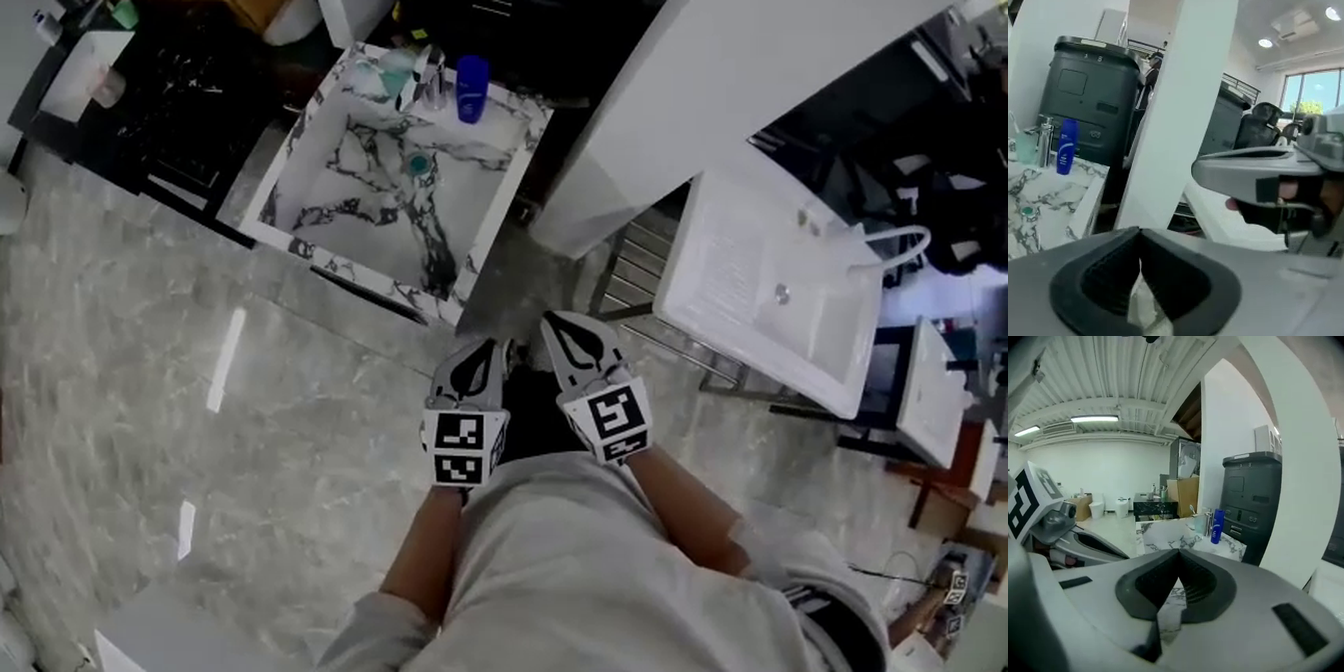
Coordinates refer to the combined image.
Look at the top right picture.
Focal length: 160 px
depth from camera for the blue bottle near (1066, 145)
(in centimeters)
38.3 centimeters.
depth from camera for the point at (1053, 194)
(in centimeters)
40.1 centimeters.
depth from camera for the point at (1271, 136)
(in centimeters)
141.4 centimeters.
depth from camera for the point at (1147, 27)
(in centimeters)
395.7 centimeters.
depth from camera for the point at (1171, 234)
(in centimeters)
10.4 centimeters.
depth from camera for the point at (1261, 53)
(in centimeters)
469.3 centimeters.
